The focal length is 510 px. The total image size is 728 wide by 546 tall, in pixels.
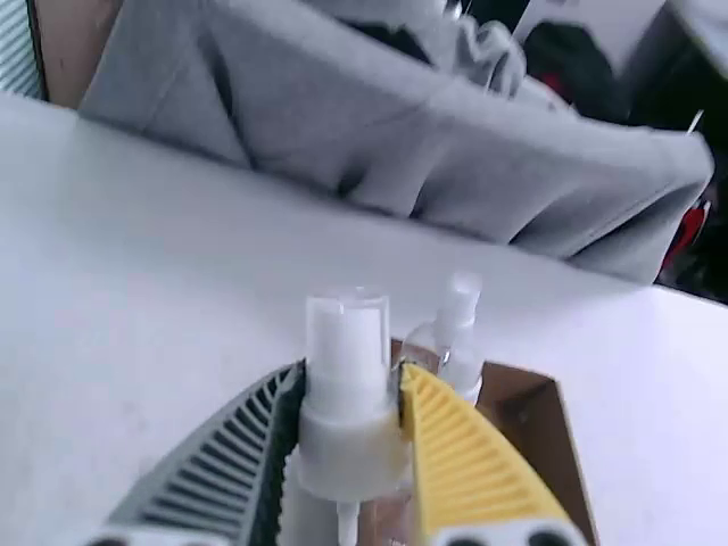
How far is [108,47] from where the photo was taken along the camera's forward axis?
0.381 metres

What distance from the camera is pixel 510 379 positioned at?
1.288 feet

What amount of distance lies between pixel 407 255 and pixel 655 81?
1741 millimetres

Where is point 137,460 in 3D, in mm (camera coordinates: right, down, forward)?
(-135, 110, 305)

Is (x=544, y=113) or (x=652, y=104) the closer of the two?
(x=544, y=113)

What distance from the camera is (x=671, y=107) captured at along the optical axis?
5.701 ft

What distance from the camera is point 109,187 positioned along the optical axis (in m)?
0.428

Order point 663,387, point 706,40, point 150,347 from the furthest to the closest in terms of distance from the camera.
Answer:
point 706,40
point 663,387
point 150,347

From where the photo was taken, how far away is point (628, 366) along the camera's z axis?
48.9cm

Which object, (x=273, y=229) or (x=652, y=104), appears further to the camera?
(x=652, y=104)

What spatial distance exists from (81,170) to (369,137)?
0.804ft

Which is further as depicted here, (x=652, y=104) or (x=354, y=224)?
(x=652, y=104)

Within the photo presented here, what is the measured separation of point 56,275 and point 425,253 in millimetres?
309

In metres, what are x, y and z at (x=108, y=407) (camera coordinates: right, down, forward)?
(-0.159, 0.083, 0.319)

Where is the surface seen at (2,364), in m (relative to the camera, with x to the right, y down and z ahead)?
(-0.222, 0.055, 0.315)

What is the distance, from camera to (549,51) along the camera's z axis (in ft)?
5.252

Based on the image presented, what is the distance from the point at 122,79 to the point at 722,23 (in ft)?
6.768

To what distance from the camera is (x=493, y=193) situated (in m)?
0.447

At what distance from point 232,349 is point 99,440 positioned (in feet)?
0.326

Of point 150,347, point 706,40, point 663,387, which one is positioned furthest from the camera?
point 706,40

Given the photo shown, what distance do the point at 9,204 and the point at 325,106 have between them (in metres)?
0.251

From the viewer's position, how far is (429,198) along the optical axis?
1.565 feet

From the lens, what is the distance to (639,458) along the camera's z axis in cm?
42.4
